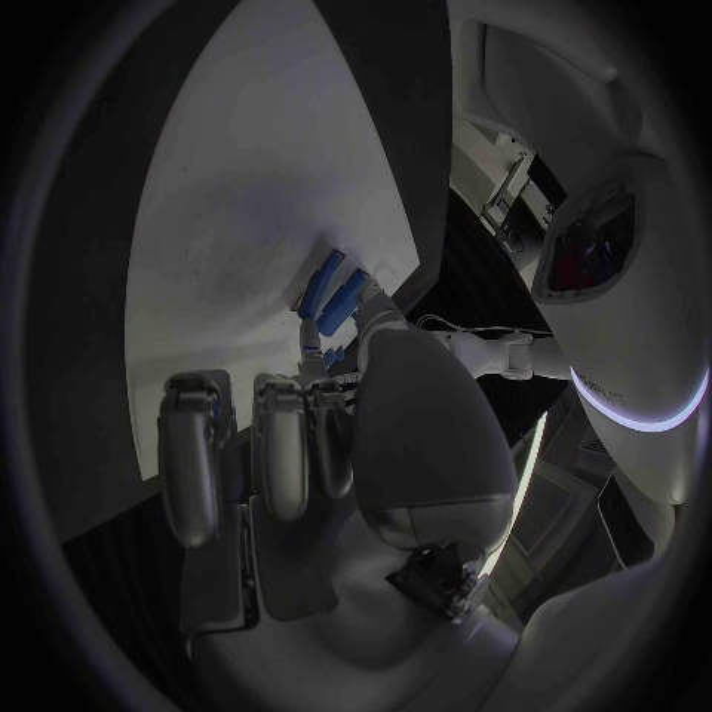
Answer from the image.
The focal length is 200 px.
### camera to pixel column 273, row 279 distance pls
approximately 0.134m

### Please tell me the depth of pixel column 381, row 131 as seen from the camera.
approximately 0.097m

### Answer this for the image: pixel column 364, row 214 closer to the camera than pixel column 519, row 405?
yes

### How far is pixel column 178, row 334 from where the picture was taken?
approximately 0.096m

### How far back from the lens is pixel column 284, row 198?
approximately 0.092m

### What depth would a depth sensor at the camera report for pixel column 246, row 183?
approximately 0.071m

